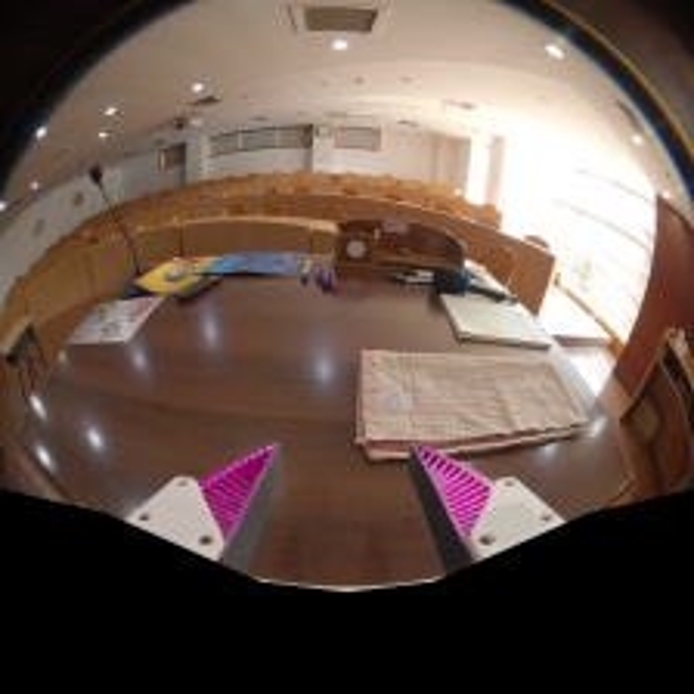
Where in the image can you see the light folded cloth? (Use absent if it's out of view.) Answer: column 491, row 314
Is the point at column 190, row 144 nearer to the camera than the point at column 209, row 298, or the other way round? Answer: the point at column 209, row 298
Locate the brown wooden table with one point. (Use absent if it's out of view.) Answer: column 218, row 373
Estimate how far the point at column 484, row 264 lies from the point at column 568, row 435 in the physical scene. Answer: about 81 inches
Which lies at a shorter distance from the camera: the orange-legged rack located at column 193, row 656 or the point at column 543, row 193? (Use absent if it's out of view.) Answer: absent
